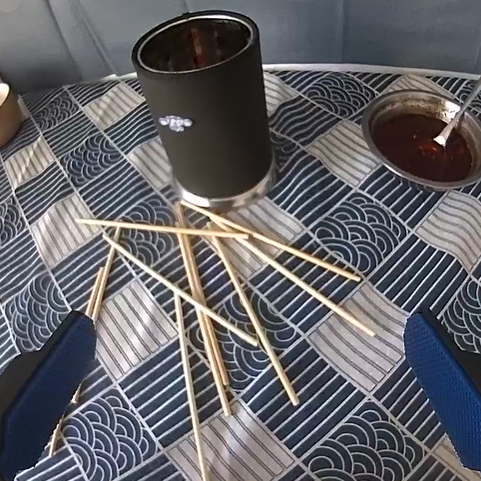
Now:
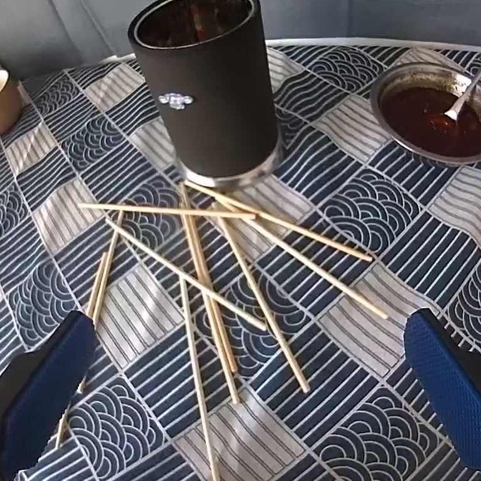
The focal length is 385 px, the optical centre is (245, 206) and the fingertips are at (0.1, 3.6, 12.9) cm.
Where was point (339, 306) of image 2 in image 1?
[328, 324]
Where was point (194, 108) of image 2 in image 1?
[192, 131]
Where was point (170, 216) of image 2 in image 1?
[166, 234]
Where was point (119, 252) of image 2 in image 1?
[115, 268]
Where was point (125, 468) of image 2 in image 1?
[118, 476]
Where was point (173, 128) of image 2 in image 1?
[171, 149]
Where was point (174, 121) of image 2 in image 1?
[172, 143]
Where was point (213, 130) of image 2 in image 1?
[209, 152]
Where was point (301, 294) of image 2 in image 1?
[292, 311]
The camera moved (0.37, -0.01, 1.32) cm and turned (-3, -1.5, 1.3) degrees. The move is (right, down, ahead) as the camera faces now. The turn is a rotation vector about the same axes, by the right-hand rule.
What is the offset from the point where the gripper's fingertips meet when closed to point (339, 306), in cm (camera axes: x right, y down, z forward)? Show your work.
Match in image 1: (328, 324)
Lens distortion: small
Without the rotation = (328, 324) rotated by (3, 1.5, -1.3) degrees = (340, 301)
Parallax in y = 301 - 306 = -5 px, too small to triangulate
Estimated depth: about 29.3 cm
Right of the camera: about 7.5 cm
Down from the camera: about 8.0 cm
Offset = (right, down, depth) - fingertips = (7.5, 8.0, 29.3) - (0.1, 3.6, 12.9) = (7.4, 4.4, 16.4) cm
Between the fingers? no
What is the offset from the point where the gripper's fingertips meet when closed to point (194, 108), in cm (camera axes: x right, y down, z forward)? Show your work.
Match in image 1: (192, 131)
Lens distortion: small
Without the rotation = (192, 131) rotated by (3, 1.5, -1.3) degrees = (200, 111)
Parallax in x = 200 - 194 = 6 px, too small to triangulate
Estimated depth: about 29.3 cm
Right of the camera: about -4.0 cm
Down from the camera: about -7.6 cm
Offset = (right, down, depth) - fingertips = (-4.0, -7.6, 29.3) - (0.1, 3.6, 12.9) = (-4.1, -11.2, 16.4) cm
Between the fingers? no
